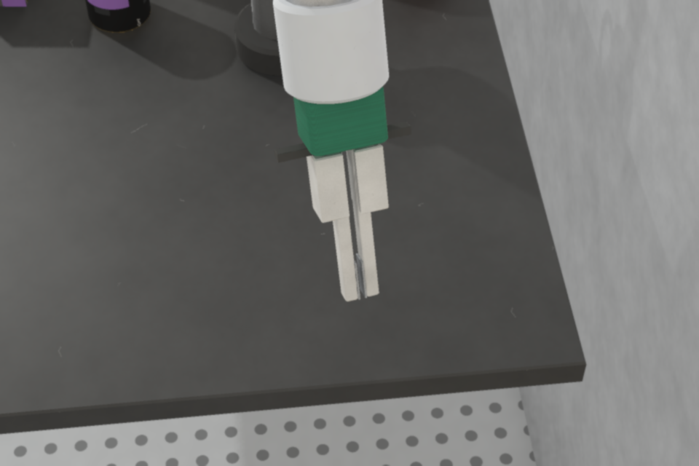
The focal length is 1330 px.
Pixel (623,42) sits 146 centimetres from the camera.
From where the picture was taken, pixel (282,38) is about 81 centimetres away.
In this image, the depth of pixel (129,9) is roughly 137 centimetres.
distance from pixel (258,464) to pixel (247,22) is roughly 99 centimetres
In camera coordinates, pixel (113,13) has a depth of 137 centimetres.
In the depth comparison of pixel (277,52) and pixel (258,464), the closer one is pixel (277,52).
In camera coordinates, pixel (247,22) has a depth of 135 centimetres.
